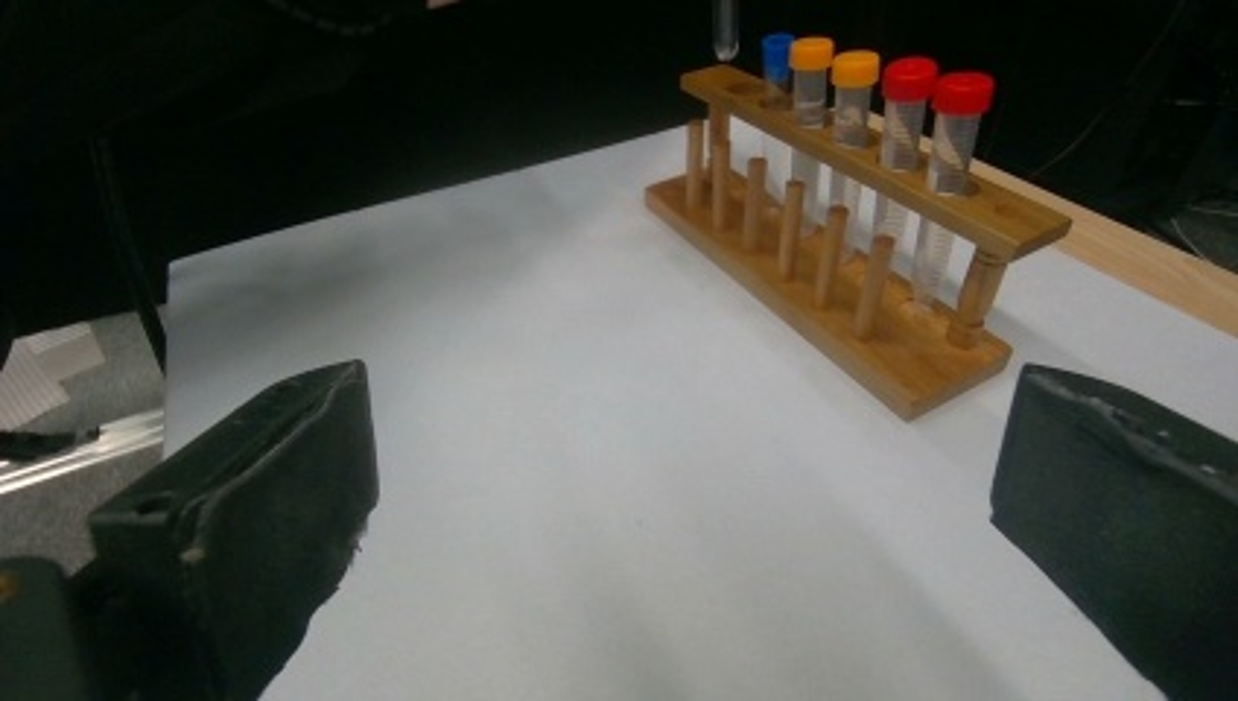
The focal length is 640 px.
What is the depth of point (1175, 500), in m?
0.063
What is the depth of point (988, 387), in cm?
30.6
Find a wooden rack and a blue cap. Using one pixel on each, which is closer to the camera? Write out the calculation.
Wooden rack: at (918, 351), depth ~ 30.5 cm
Blue cap: at (775, 45), depth ~ 33.6 cm
Comparison: 30.5 < 33.6
Closer: wooden rack
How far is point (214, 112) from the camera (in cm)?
33.0
